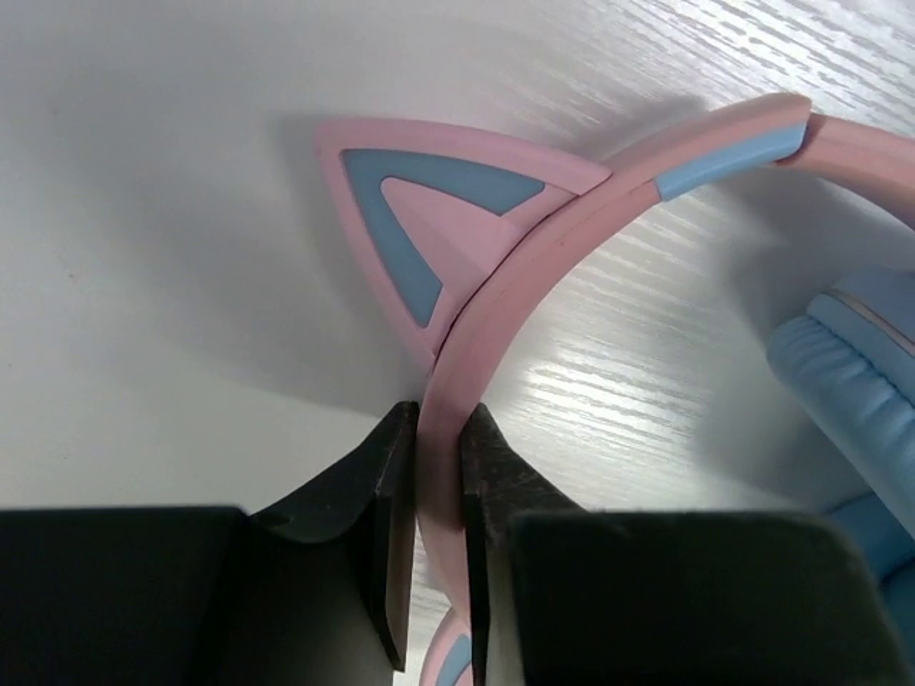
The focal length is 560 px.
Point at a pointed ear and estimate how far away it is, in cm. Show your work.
Position in the image: (436, 200)
Edge pixels: (357, 120), (503, 256)
Apparent span = sqrt((503 - 357)^2 + (256 - 120)^2) = 200 px
Real span: about 4.0 cm
Distance = focal length * real span / apparent span = 560 * 4.0 / 200 = 11.2 cm
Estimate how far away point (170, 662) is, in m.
0.031
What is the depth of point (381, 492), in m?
0.087
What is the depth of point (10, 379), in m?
0.150
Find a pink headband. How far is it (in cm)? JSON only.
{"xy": [496, 263], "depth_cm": 11.6}
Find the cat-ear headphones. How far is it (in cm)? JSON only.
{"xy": [468, 220], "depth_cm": 11.3}
